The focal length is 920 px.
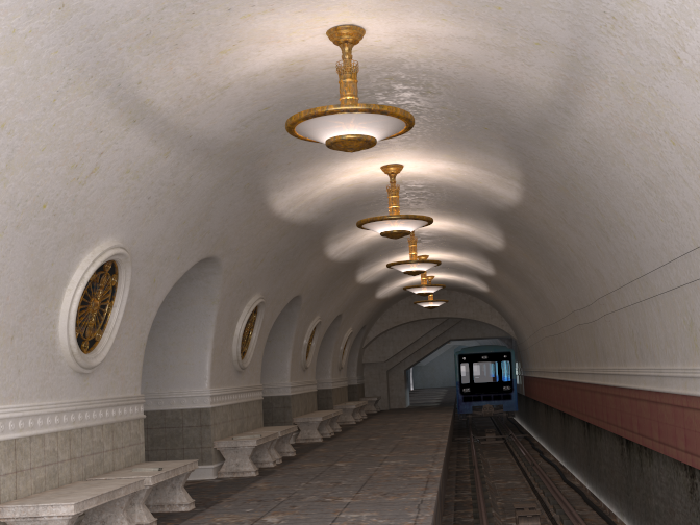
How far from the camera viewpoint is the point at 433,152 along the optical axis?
37.0ft

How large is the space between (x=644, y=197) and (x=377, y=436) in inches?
474

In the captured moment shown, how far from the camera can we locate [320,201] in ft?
42.8

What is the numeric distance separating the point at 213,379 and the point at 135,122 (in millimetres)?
6178

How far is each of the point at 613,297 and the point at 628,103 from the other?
206 inches

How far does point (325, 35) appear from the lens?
24.3ft

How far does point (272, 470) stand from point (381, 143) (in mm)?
5257

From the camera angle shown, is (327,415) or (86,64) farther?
(327,415)

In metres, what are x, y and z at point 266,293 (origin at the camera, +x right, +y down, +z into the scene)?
(-1.34, 0.50, 14.88)

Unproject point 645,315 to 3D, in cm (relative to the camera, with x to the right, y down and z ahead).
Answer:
(322, 57, 991)

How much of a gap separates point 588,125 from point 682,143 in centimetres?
147

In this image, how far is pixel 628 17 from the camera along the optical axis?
548 cm

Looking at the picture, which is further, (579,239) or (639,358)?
(579,239)

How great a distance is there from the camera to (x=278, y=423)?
18.6 m

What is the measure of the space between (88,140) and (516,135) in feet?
14.2

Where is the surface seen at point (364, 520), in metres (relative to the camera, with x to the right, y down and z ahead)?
(0.13, 2.34, 8.29)

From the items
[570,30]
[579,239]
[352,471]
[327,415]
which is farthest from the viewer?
[327,415]

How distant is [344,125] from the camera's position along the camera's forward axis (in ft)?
22.9

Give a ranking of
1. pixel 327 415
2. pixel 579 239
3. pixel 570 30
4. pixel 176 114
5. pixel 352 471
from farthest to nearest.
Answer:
pixel 327 415 > pixel 352 471 > pixel 579 239 > pixel 176 114 > pixel 570 30

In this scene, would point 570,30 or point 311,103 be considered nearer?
point 570,30

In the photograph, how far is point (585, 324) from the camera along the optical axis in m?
14.4

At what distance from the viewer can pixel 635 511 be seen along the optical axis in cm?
1199

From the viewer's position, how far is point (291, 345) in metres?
18.7
